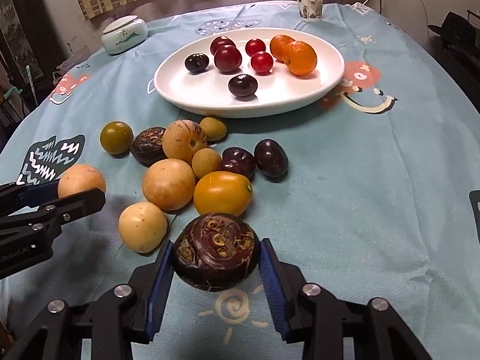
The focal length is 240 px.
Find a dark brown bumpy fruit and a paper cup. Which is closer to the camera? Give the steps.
Dark brown bumpy fruit: pixel (216, 251), depth ~ 10.6 cm
Paper cup: pixel (309, 5), depth ~ 39.6 cm
Depths: 10.6 < 39.6
Closer to the camera: dark brown bumpy fruit
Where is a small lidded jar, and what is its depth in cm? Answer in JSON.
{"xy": [124, 35], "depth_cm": 50.0}
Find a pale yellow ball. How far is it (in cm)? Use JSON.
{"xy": [142, 227], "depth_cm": 16.2}
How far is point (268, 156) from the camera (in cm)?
18.2
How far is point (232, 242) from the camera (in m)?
0.109
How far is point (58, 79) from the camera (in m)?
1.109
